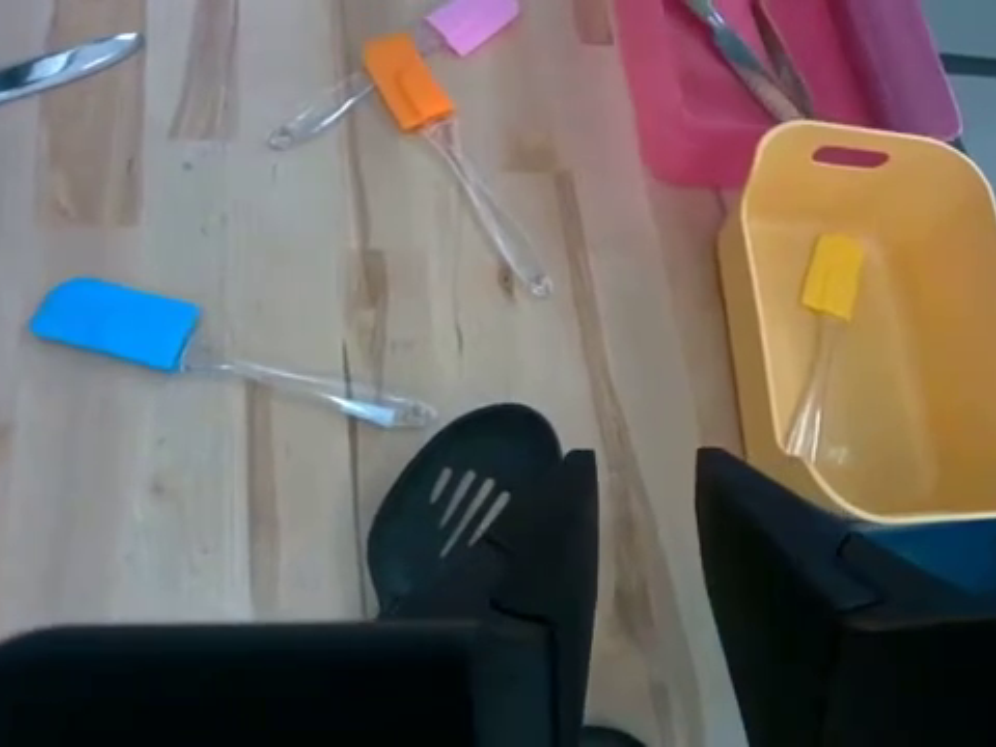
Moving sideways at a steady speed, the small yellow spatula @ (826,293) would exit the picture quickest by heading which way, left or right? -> Right.
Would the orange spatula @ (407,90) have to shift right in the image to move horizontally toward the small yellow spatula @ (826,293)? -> Yes.
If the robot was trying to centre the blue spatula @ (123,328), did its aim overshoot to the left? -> No.
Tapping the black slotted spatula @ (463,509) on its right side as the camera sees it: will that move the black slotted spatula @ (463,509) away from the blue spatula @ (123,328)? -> No.
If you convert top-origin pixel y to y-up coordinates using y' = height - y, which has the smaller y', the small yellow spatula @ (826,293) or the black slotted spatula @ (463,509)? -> The black slotted spatula.
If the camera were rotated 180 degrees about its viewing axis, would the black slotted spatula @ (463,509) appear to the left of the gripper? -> No.
